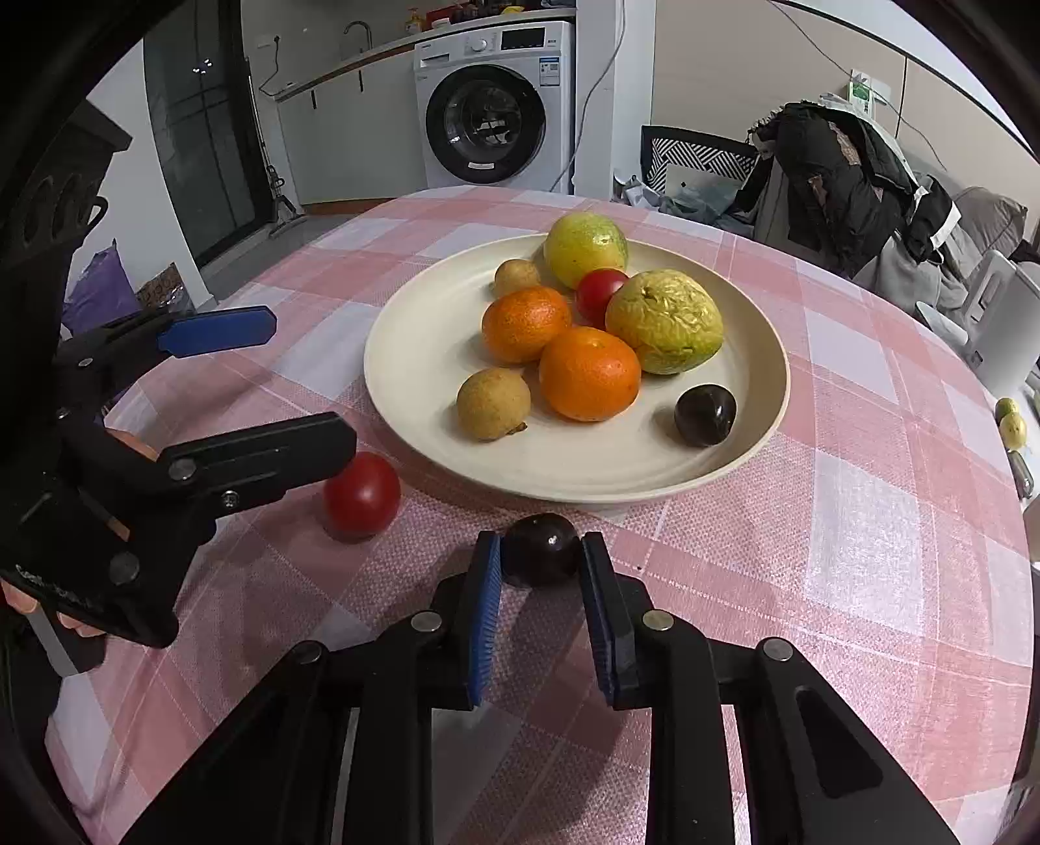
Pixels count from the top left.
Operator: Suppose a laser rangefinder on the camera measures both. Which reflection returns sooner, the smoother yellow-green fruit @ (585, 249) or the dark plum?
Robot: the dark plum
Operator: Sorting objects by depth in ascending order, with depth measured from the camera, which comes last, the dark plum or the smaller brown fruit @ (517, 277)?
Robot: the smaller brown fruit
